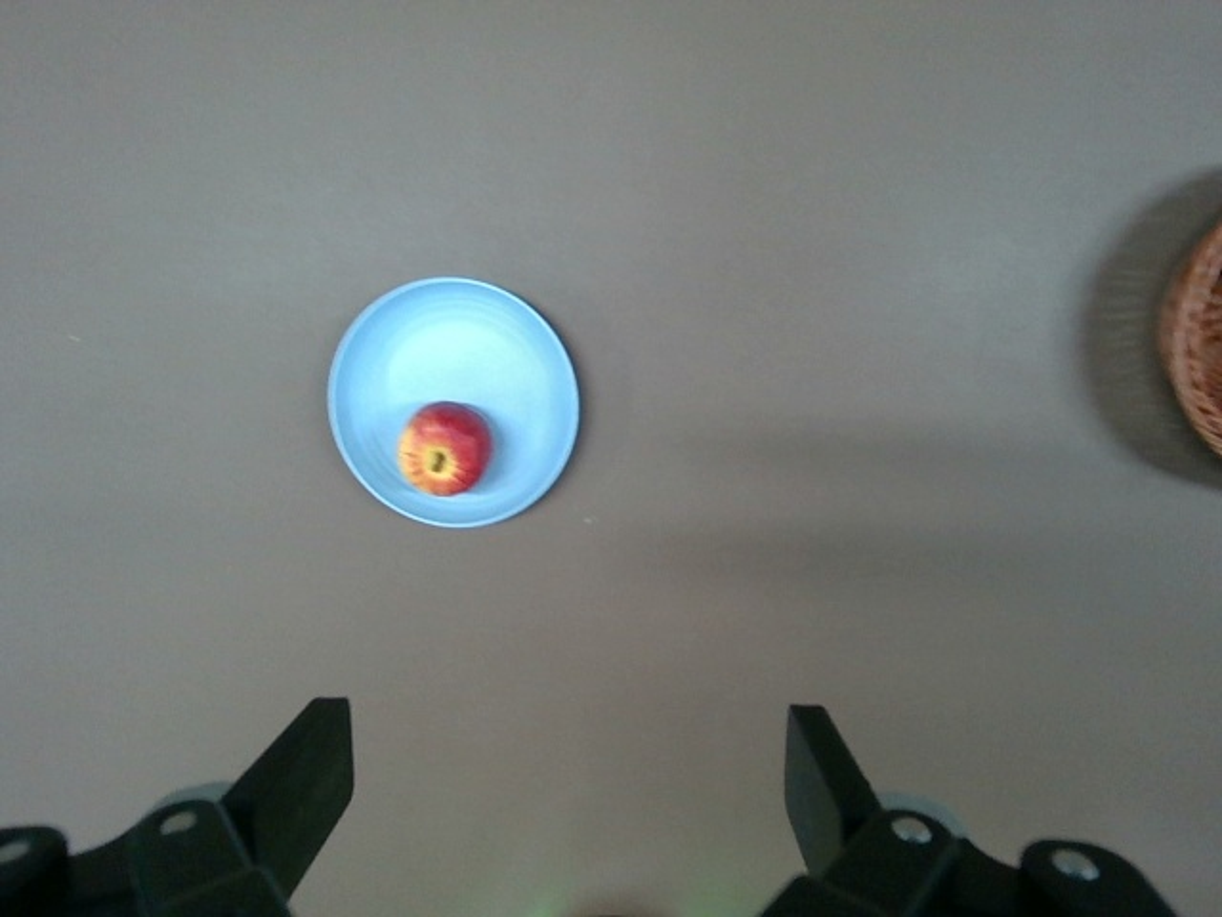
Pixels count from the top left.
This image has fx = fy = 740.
### How wide do my fingers need to spread to hold the apple, in metres?
Around 0.073 m across.

### What's the actual width across the blue plate, in metres?
Just about 0.200 m.

### Please tell me the depth of the apple as seen from the camera. Answer in metres.
Around 0.557 m.

